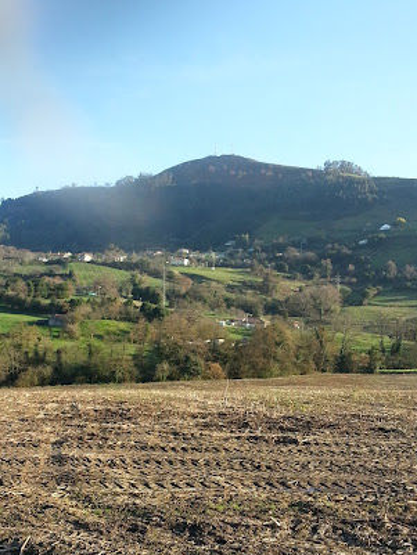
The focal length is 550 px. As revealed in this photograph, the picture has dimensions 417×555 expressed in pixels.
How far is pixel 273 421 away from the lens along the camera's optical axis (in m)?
15.3

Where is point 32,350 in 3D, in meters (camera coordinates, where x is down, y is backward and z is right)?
(5.21, -37.31, -12.37)

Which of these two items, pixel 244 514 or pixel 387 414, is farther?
pixel 387 414

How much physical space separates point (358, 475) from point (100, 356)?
95.2ft

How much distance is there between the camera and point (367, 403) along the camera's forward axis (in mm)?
19769

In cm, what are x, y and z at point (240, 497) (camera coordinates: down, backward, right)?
(339, -825, 49)

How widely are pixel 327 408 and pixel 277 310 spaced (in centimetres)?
4969

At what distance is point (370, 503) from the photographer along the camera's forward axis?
8184 millimetres

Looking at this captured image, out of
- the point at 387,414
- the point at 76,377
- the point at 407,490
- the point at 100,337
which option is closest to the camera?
the point at 407,490

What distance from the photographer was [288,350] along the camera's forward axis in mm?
42249

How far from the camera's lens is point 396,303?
243 feet

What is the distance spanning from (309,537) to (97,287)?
58.5m

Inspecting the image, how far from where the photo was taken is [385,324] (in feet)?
188

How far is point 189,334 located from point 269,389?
1528 cm

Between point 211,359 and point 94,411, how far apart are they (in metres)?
24.9

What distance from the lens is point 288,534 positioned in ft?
22.0

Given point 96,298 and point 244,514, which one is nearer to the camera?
point 244,514

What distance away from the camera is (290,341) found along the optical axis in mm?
42617

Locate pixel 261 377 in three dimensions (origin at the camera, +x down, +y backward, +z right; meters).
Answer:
(7.51, -40.68, 3.87)

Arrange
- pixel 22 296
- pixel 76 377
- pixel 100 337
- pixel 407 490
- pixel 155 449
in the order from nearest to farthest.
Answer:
pixel 407 490
pixel 155 449
pixel 76 377
pixel 100 337
pixel 22 296

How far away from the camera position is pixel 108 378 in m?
36.7

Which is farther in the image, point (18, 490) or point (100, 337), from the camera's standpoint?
point (100, 337)

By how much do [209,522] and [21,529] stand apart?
238 cm
